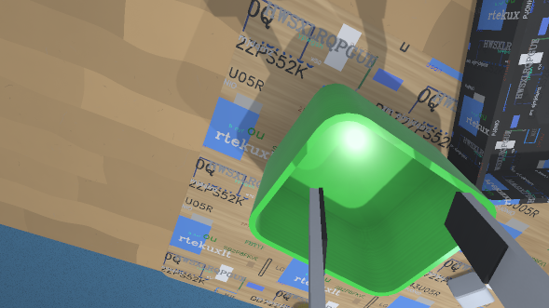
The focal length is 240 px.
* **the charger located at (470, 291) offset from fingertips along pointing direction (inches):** 3.1
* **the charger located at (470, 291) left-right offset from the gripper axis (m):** right: 0.151
